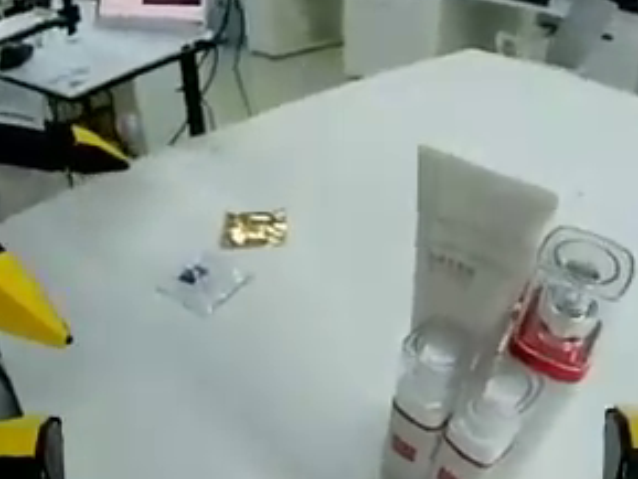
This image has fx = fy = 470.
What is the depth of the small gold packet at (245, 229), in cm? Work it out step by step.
Real size ≈ 6.6 cm
Edge pixels: (223, 231), (287, 228)
Size in the image = √((287 - 223)² + (231 - 228)²) = 64 px
Depth = focal length × real size / size in the image = 470 × 6.6 / 64 = 48.5 cm
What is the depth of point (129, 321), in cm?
35.8
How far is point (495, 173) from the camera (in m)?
0.168
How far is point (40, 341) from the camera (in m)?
0.159
